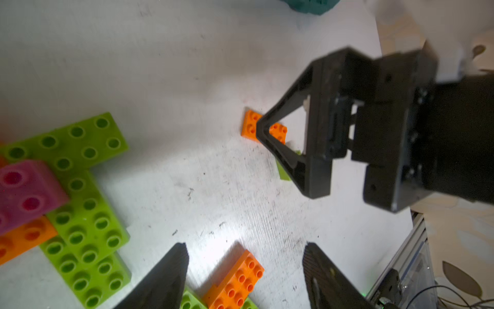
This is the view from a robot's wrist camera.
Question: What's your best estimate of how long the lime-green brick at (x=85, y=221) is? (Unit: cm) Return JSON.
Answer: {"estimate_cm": 6.1}

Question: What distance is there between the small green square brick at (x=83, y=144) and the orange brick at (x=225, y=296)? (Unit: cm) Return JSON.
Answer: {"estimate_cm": 18.4}

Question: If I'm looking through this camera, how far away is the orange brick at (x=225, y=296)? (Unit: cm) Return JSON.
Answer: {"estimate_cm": 17.9}

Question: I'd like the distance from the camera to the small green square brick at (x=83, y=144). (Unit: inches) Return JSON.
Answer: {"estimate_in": 5.0}

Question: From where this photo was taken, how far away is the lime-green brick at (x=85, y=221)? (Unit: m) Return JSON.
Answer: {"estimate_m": 0.127}

